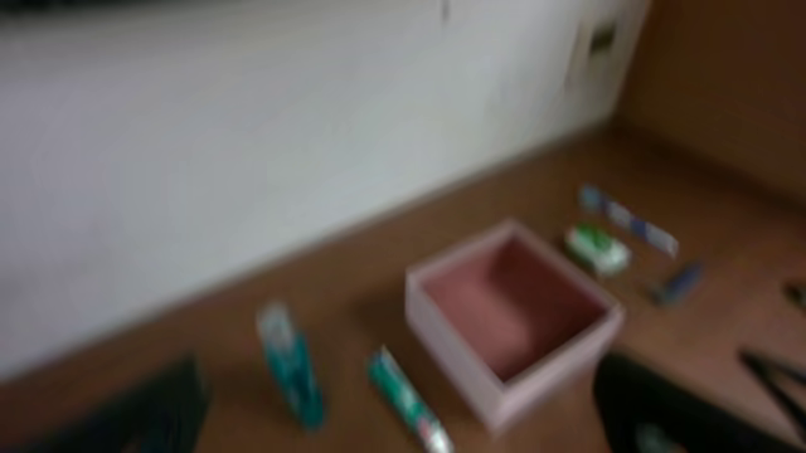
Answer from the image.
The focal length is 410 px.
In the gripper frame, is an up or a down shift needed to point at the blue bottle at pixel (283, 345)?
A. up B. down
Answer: B
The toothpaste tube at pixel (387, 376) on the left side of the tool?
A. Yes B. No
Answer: A
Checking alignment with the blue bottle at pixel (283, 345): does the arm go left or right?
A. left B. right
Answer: A
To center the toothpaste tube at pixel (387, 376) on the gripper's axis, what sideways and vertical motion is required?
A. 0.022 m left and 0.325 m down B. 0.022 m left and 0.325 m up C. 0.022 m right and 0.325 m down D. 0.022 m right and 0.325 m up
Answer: A
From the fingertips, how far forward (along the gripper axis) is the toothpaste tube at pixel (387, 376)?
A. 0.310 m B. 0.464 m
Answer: A
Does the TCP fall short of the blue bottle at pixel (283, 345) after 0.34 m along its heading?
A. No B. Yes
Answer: A
